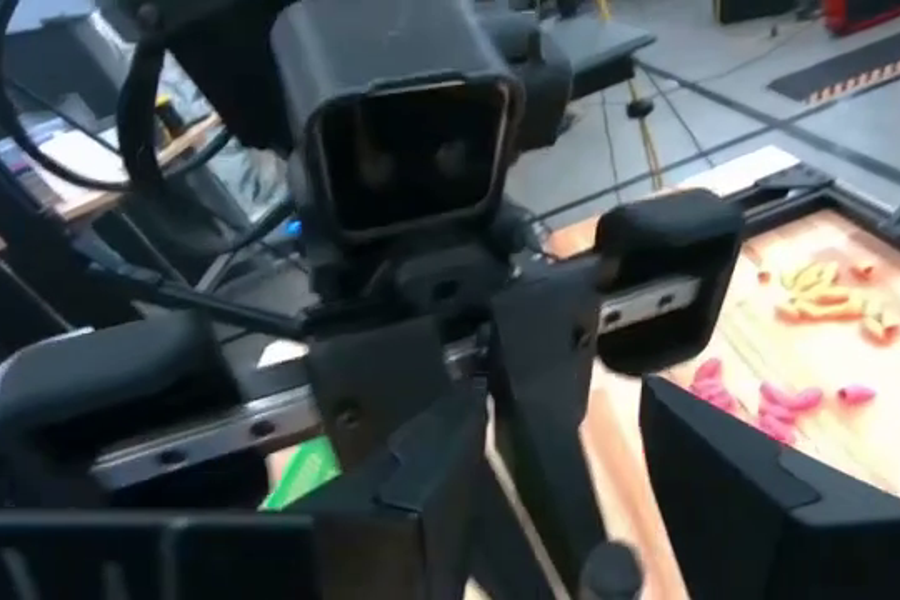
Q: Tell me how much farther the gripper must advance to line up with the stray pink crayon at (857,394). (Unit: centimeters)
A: Close to 24.1 cm.
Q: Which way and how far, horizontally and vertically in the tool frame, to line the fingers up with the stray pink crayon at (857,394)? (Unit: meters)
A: In the gripper's frame, pointing the fingers straight at the stray pink crayon at (857,394) calls for a shift of 0.232 m right and 0.139 m down.
